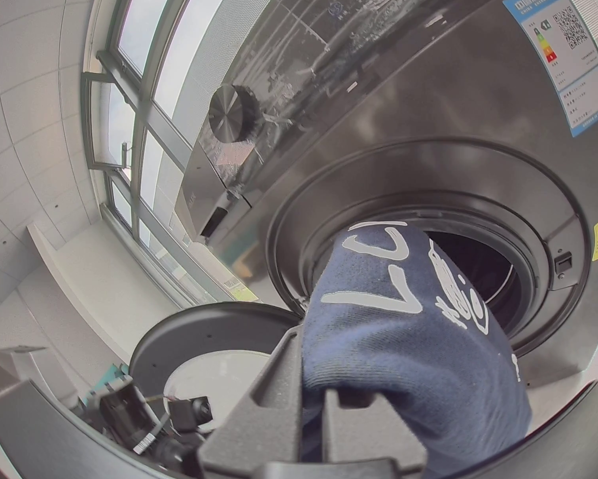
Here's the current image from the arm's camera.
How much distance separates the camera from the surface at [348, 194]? ~0.192 m
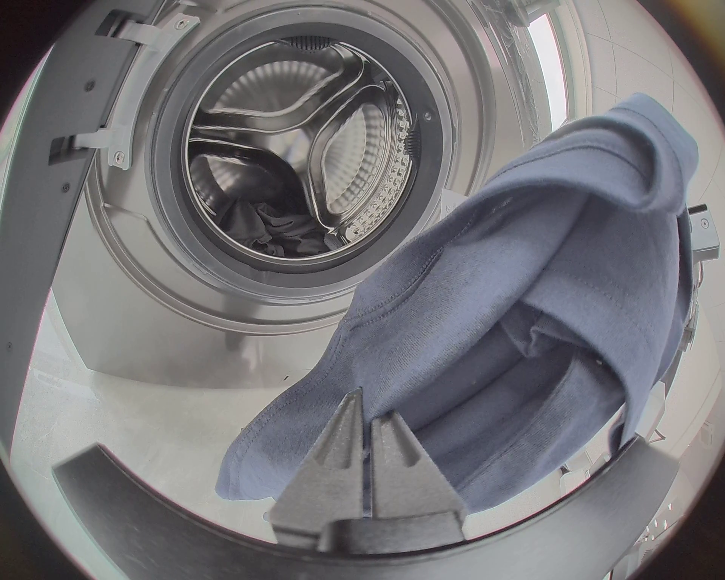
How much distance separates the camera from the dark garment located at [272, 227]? ~0.304 m
